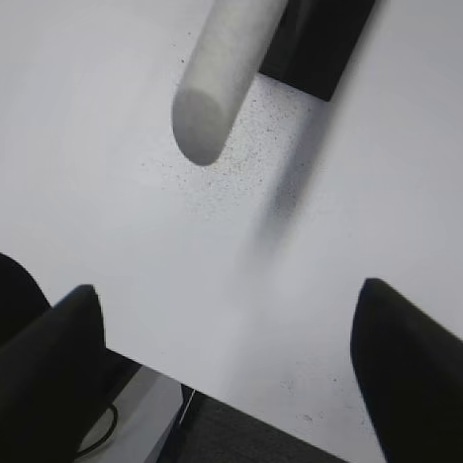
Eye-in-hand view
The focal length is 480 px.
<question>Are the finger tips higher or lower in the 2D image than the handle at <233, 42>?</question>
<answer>Lower.</answer>
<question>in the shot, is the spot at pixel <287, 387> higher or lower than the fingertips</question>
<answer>Lower.</answer>
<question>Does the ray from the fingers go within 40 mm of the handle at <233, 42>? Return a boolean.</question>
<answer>False</answer>
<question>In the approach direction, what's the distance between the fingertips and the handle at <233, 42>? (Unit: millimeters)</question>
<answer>~48 mm.</answer>
